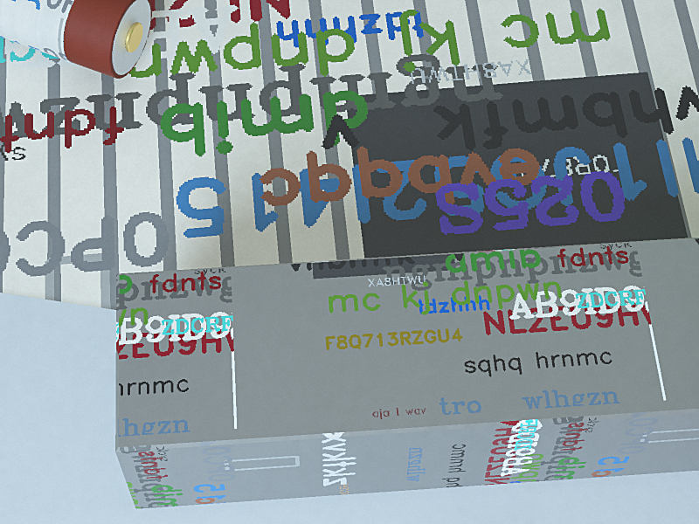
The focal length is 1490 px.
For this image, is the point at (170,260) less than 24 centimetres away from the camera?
Nope

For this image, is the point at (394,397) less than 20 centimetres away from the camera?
Nope

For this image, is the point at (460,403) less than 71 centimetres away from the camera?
Yep

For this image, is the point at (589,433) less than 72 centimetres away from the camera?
Yep

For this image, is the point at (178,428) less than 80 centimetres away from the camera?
Yep

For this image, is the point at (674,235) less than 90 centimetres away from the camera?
Yep

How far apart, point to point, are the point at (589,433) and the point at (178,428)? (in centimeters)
About 9.7 centimetres

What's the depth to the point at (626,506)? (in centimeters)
About 37.6 centimetres

